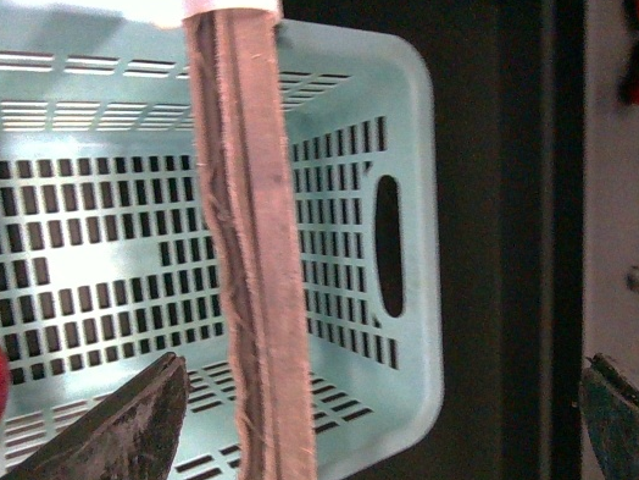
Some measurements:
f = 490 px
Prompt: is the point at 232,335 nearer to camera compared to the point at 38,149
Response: yes

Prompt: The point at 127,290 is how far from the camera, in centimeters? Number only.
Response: 39.7

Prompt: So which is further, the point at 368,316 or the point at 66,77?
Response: point at 368,316

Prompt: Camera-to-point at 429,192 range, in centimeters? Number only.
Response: 34.3

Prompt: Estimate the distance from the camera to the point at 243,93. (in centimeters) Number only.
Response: 14.6

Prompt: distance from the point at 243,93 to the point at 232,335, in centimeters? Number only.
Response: 7.6

